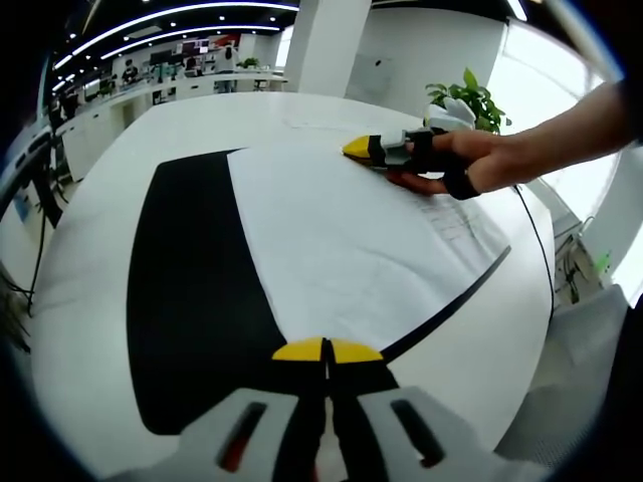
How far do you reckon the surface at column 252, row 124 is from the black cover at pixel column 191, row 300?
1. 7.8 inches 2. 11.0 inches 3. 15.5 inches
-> 3
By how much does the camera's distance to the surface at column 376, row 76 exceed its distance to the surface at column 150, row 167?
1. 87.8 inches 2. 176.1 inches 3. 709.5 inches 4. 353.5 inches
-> 1
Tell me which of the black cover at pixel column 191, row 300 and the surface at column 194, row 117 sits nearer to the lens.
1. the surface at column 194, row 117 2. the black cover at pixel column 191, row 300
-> 2
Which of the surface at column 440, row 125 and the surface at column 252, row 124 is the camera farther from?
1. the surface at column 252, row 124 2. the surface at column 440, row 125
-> 1
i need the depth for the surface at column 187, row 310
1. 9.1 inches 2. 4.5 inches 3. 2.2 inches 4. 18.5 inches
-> 2
